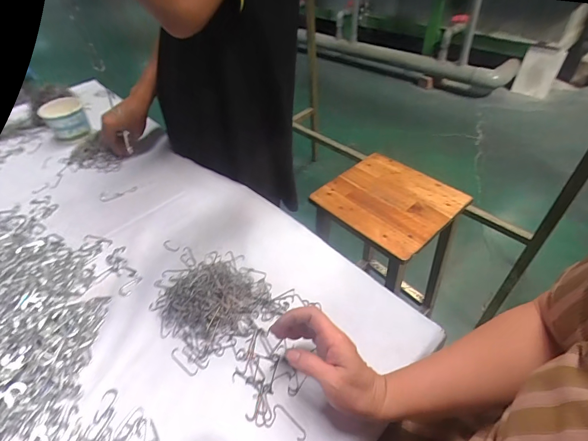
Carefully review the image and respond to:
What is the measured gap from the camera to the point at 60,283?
0.503m

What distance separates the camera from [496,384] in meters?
0.323

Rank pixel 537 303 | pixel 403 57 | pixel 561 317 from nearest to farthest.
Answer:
1. pixel 561 317
2. pixel 537 303
3. pixel 403 57

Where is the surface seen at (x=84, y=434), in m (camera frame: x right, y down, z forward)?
(-0.228, 0.233, 0.372)

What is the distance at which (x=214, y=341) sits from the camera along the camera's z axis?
17.29 inches

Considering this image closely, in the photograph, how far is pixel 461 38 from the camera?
7.252 feet

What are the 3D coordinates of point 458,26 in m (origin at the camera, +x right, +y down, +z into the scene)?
(1.036, -1.221, 2.157)

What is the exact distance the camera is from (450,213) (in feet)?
2.630

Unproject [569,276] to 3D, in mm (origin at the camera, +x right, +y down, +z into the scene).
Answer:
(237, 48, 294)

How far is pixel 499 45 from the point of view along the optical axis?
2.162 metres

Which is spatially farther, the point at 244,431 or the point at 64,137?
the point at 64,137

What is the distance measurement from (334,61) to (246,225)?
243.7cm

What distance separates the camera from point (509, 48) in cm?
218.9

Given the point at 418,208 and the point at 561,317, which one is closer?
the point at 561,317

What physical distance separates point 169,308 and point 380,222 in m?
0.512

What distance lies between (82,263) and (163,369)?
0.795 ft

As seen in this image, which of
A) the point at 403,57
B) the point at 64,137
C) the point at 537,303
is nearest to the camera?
the point at 537,303

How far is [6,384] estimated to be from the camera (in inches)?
15.60

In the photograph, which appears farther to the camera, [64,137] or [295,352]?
[64,137]

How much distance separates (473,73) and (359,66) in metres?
0.800

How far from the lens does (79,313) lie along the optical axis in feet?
1.512

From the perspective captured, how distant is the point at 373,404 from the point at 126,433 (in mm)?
269

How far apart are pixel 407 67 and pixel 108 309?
256.8 centimetres
